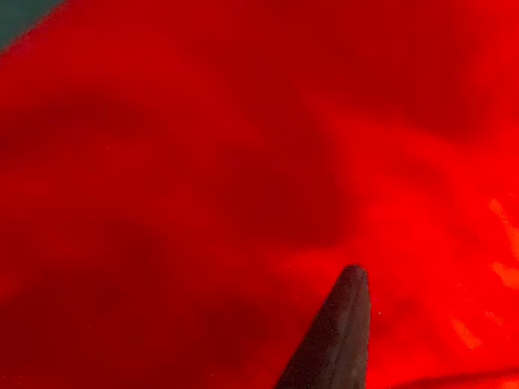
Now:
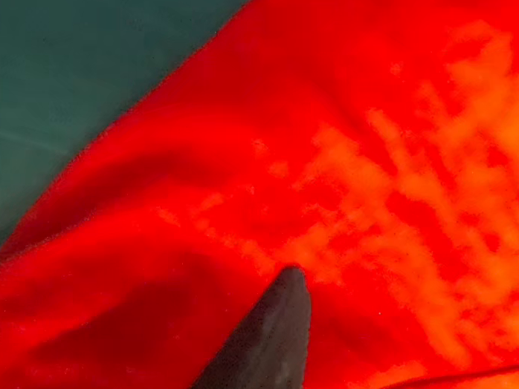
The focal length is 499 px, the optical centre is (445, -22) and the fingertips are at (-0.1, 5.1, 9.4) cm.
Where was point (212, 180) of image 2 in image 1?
[138, 127]
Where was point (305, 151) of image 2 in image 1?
[266, 93]
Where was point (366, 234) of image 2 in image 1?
[349, 201]
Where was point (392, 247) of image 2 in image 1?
[384, 218]
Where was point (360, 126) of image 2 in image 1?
[340, 62]
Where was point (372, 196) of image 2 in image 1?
[355, 153]
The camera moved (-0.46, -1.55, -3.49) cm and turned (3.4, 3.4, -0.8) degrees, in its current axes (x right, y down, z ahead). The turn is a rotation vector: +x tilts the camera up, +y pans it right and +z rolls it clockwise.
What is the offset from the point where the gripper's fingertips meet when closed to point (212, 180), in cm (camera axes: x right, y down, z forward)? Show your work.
Match in image 1: (138, 127)
Lens distortion: small
Corrected for the turn = (138, 127) rotated by (-3.4, -3.4, 0.8) degrees = (86, 162)
Parallax in x = 86 − 212 = -126 px
Pixels from centre = 86 − 445 = -359 px
Depth = (focal length × move right − pixels from centre × move ahead) / parallax = (499 × (-0.46) − (-359) × (-3.49)) / (-126) = (-229.54 − 1252.91) / (-126) = -1482.45 / (-126) = 11.8 cm
Right of the camera ≈ -5.5 cm
Down from the camera ≈ 4.4 cm
Offset = (right, down, depth) − fingertips = (-5.5, 4.4, 11.8) − (-0.1, 5.1, 9.4) = (-5.4, -0.7, 2.4) cm
Between the fingers? no
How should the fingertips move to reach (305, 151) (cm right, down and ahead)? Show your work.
Match in image 1: (266, 93)
Lens distortion: small
Corrected for the turn = (266, 93) rotated by (-3.4, -3.4, 0.8) degrees = (227, 125)
Parallax in x = 227 − 305 = -78 px
Pixels from centre = 227 − 445 = -218 px
Depth = (focal length × move right − pixels from centre × move ahead) / parallax = (499 × (-0.46) − (-218) × (-3.49)) / (-78) = (-229.54 − 760.82) / (-78) = -990.36 / (-78) = 12.7 cm
Right of the camera ≈ -3.5 cm
Down from the camera ≈ 4.1 cm
Offset = (right, down, depth) − fingertips = (-3.5, 4.1, 12.7) − (-0.1, 5.1, 9.4) = (-3.4, -1.0, 3.3) cm
Between the fingers? no
